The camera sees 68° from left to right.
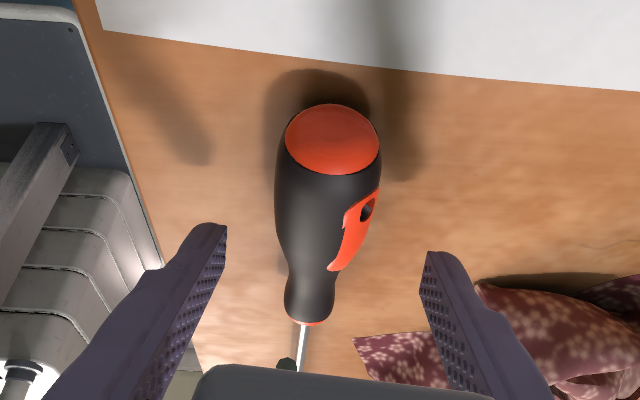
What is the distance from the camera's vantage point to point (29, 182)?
0.77m

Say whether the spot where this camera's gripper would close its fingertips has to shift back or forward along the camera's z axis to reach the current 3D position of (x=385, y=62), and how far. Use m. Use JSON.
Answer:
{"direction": "back", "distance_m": 0.018}

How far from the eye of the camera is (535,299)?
0.768 ft

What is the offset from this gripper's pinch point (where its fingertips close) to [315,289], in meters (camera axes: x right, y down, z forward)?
(-0.004, 0.018, 0.037)

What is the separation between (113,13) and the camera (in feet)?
0.46

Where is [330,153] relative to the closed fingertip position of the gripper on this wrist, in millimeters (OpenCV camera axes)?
(1, -34, -28)

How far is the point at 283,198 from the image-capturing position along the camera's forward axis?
15.4cm

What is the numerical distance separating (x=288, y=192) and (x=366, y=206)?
0.092ft

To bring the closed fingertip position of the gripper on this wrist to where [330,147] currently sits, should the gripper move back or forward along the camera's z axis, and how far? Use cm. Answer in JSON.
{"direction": "back", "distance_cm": 2.7}

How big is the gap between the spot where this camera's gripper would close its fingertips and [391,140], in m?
0.05

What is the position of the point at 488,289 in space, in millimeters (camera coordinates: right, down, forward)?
(85, 45, 240)

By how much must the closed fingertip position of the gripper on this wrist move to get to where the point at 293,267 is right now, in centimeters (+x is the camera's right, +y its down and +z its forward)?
(-1.2, 0.6, 2.2)

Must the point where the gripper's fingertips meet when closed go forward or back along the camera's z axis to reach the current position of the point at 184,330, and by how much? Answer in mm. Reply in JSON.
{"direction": "back", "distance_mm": 49}

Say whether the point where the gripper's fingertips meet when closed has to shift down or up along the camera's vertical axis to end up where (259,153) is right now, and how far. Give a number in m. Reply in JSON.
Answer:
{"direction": "up", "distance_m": 0.038}

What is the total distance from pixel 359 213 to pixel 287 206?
0.02 m

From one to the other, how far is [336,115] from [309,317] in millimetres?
111

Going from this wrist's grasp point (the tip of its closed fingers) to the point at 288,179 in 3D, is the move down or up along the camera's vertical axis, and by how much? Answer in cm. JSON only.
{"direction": "up", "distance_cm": 2.7}

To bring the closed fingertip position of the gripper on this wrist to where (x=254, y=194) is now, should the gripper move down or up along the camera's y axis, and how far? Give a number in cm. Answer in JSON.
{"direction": "up", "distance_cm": 2.3}

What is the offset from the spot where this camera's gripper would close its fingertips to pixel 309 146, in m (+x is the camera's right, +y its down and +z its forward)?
(-0.005, -0.037, -0.026)

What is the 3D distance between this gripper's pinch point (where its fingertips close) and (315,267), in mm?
16
